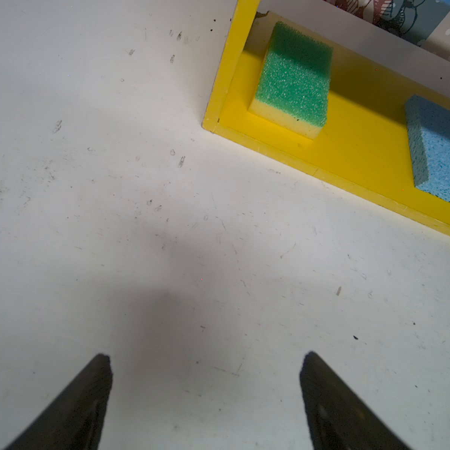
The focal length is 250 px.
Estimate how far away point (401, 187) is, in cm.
24.3
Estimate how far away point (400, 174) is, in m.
0.250
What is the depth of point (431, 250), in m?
0.237
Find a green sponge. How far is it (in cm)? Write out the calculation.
Pixel: (294, 78)
Opposite edges: (262, 69), (329, 89)
Size in the image = sqrt((329 - 262)^2 + (89 - 69)^2) = 70 px
Real size ≈ 6.7 cm
Distance from the camera = focal length * real size / size in the image = 250 * 6.7 / 70 = 23.9 cm
